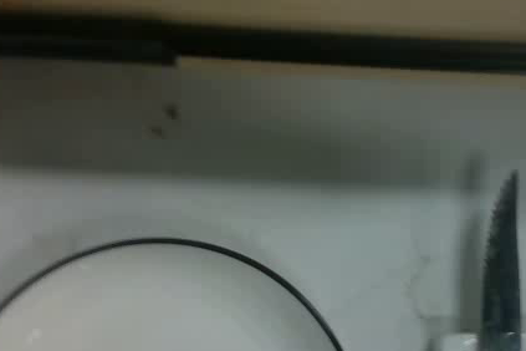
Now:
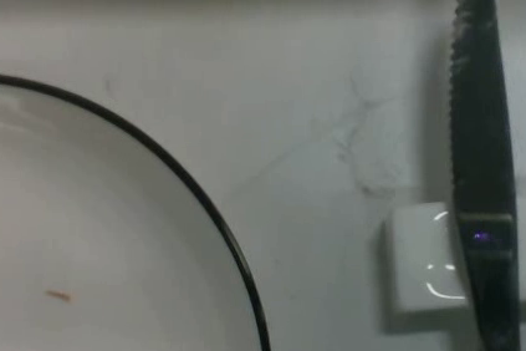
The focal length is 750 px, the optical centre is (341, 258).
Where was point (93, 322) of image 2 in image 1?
out of view
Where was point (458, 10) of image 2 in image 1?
[494, 218]
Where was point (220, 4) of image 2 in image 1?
[330, 184]
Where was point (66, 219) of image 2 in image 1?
[223, 324]
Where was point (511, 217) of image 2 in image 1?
[518, 348]
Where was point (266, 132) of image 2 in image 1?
[357, 273]
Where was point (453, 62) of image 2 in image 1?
[487, 250]
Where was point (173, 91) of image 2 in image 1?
[296, 241]
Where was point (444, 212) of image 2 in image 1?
[474, 338]
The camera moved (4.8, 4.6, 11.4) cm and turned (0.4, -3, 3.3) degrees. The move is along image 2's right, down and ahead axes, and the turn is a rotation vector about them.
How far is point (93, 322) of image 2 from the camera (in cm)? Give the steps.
Match in image 1: out of view, so can't triangulate
Depth: about 22.0 cm
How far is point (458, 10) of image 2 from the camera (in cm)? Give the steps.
Match in image 1: (494, 218)
Lens distortion: small
With the camera's turn undone = (494, 218) rotated by (-0.4, 3, -3.3) degrees = (533, 213)
Shift in y = 213 - 10 = 203 px
Pixels from centre = 213 - 258 = -45 px
Depth = (focal length * move down - pixels from centre * move ahead) / shift = (750 * 4.6 - (-45) * 11.4) / 203 = (3450 - (-513)) / 203 = 3963 / 203 = 19.5 cm
